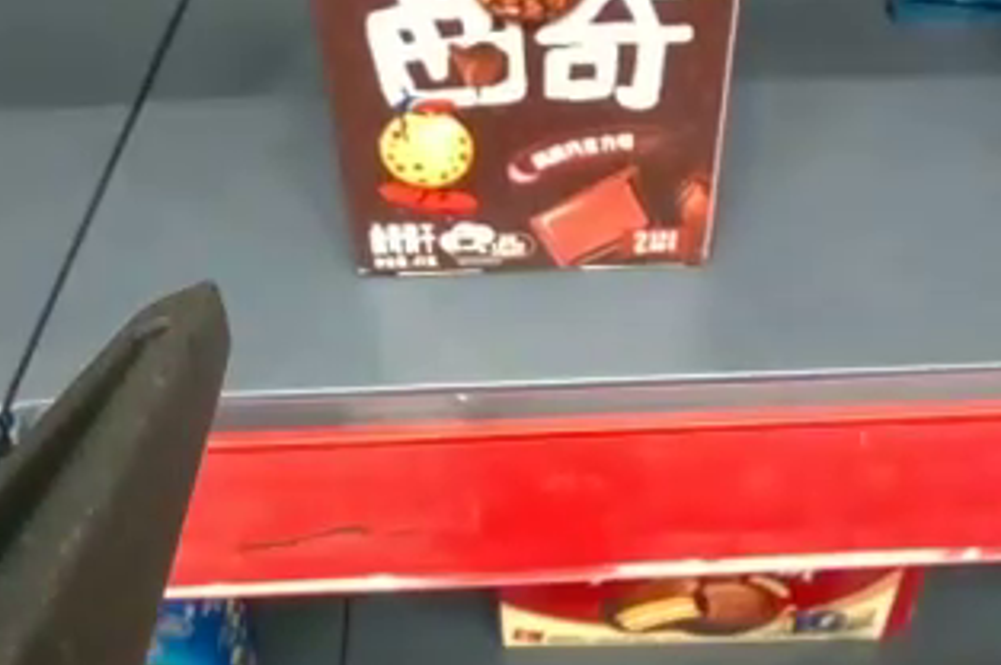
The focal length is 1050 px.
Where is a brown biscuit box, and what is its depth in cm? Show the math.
Pixel: (516, 4)
Endpoints: (318, 27), (730, 27)
Size in the image = 730 - 318 = 412 px
Actual size ~ 9.6 cm
Distance = focal length * actual size / size in the image = 1050 * 9.6 / 412 = 24.5 cm
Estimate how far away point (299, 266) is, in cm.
28.1
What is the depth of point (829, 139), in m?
0.329
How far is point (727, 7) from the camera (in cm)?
24.6
